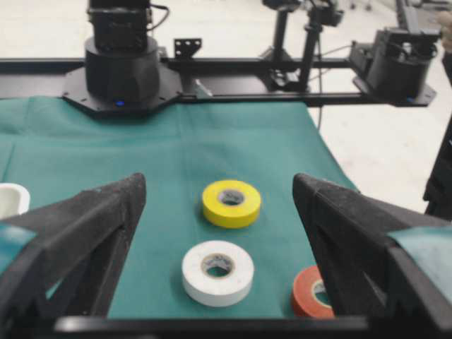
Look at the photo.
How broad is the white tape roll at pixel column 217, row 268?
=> About 2.9 in.
